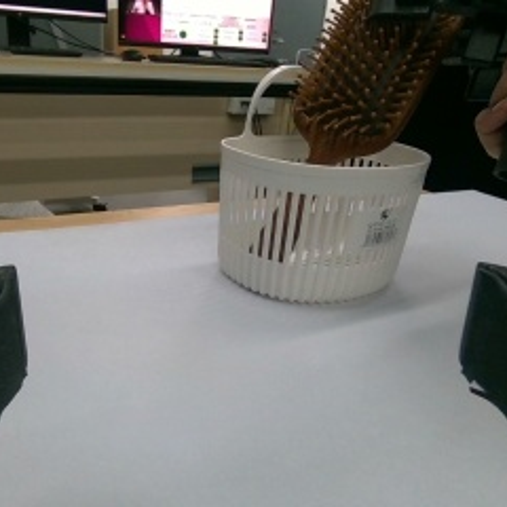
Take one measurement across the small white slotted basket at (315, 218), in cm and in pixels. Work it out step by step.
Real size ≈ 15.1 cm
Edges: (222, 146), (397, 256)
Size in pixels = √((397 - 222)² + (256 - 146)²) = 207 px
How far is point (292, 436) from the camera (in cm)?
21.4
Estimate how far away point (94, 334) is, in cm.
28.1
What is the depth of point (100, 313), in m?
0.31
